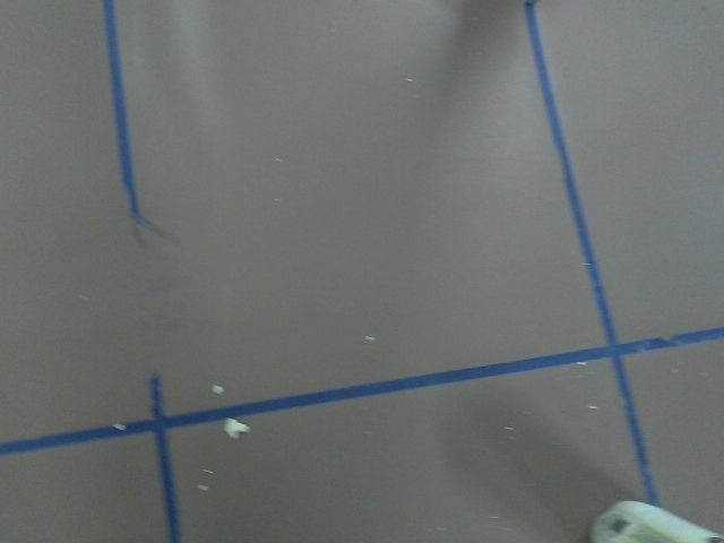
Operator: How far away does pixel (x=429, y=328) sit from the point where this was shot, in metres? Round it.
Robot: 0.46 metres
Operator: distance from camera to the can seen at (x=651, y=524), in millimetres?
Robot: 380 millimetres
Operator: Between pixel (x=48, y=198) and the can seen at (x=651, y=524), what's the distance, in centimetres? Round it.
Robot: 55 centimetres
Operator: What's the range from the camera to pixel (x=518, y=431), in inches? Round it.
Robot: 18 inches
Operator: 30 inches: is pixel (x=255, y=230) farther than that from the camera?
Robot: No
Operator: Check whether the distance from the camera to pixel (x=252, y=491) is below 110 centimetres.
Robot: Yes
